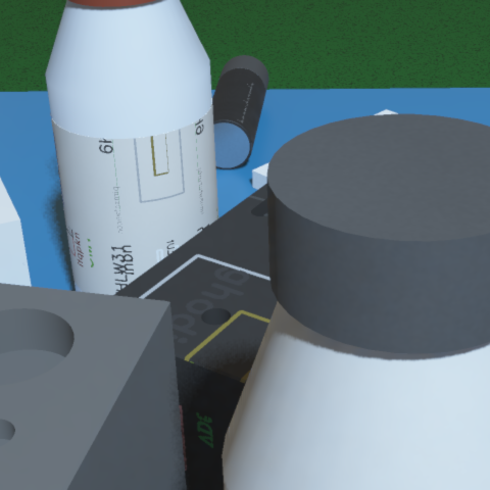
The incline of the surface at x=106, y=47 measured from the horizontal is 67°.
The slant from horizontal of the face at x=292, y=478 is 71°.
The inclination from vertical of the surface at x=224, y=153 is 0°.
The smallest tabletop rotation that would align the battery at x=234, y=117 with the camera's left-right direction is 84°.
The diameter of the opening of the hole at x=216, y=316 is 0.7 centimeters.
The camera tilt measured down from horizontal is 30°.
